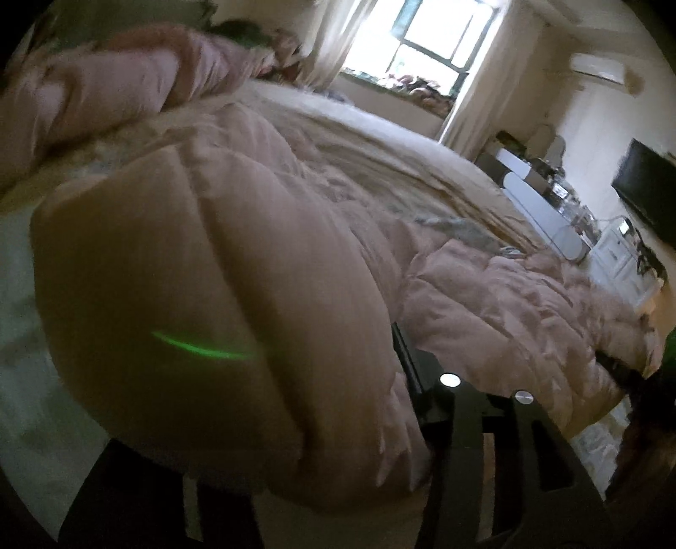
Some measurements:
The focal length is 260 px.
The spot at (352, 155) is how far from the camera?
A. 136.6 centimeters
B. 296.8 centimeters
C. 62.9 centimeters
C
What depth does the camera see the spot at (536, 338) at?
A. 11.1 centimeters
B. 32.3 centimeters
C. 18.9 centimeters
C
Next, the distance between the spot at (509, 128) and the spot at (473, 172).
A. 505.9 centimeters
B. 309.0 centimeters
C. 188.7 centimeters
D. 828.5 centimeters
C
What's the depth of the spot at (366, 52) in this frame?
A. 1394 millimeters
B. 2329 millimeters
B
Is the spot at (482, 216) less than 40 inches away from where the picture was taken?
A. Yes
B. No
A
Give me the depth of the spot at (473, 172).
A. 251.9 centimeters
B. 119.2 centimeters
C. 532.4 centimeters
B
